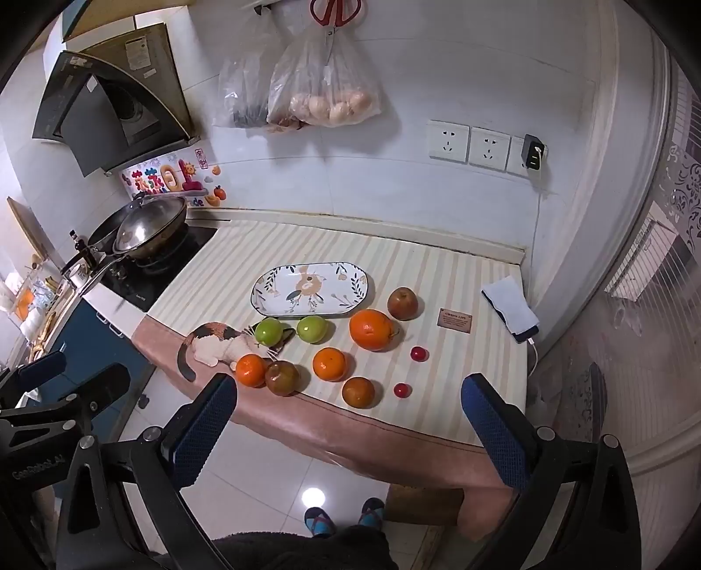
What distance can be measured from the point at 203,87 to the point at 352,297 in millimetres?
746

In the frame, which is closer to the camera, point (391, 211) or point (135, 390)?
point (391, 211)

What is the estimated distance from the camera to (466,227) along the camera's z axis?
0.633m

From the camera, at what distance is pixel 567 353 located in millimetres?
512

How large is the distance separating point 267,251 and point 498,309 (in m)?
0.632

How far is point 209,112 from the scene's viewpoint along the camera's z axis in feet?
1.920

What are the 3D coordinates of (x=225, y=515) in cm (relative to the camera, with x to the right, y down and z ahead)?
(-57.4, 101.1, 84.9)

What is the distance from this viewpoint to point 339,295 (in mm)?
614

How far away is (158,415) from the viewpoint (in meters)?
1.190

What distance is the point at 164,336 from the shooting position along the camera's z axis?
1.934 ft

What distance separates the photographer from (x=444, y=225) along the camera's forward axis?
65.6 cm

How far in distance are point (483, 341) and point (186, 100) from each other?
1.053 metres

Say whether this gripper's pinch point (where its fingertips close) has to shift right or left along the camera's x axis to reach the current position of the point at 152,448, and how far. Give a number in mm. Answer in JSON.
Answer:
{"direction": "left", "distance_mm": 65}

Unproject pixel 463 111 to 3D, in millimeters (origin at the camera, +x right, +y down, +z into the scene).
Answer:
(233, -378, 418)

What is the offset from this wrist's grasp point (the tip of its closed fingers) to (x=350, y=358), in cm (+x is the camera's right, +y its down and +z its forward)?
(0.2, 8.1, 38.7)

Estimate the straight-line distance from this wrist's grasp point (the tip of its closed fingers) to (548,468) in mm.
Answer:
98

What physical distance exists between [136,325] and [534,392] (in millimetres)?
1272

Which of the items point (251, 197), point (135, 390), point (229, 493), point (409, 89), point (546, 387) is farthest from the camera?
point (135, 390)

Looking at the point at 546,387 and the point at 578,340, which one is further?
the point at 546,387

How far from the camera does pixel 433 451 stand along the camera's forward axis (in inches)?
14.92

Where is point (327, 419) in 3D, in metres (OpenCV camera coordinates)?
(-0.037, 0.213, 0.438)

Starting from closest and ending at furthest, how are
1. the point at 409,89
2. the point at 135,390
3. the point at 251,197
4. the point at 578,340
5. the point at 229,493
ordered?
1. the point at 409,89
2. the point at 578,340
3. the point at 251,197
4. the point at 229,493
5. the point at 135,390

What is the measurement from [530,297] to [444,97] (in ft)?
1.673

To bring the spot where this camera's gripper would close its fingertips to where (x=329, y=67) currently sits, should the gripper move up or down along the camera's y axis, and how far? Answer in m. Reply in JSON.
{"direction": "up", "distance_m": 0.479}

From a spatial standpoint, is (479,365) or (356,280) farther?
(356,280)

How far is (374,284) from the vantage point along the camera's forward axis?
0.635 metres

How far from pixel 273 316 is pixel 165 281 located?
0.458 meters
